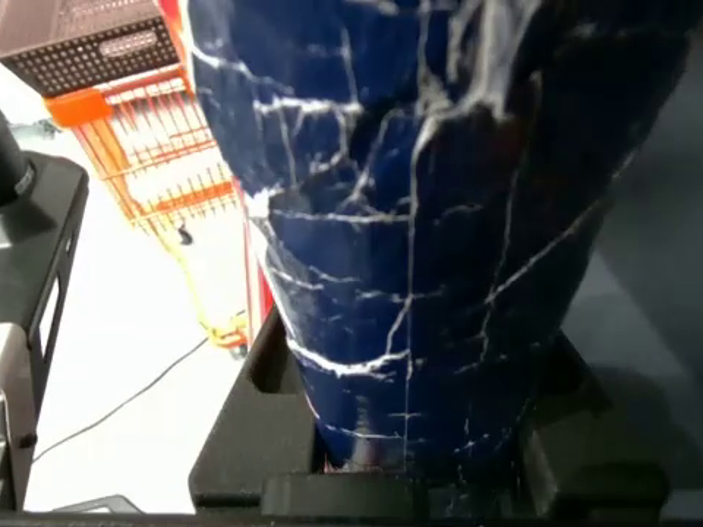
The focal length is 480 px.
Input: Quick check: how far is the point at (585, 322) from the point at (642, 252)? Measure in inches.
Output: Straight line: 1.9 inches.
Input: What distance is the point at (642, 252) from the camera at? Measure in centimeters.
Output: That's 21.0 centimeters.
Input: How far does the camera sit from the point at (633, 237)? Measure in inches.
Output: Looks like 8.5 inches.
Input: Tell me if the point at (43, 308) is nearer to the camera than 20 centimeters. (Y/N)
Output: N
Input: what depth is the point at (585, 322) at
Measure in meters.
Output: Maybe 0.193 meters.
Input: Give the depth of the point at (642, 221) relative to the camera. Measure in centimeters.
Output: Roughly 22.2 centimeters.
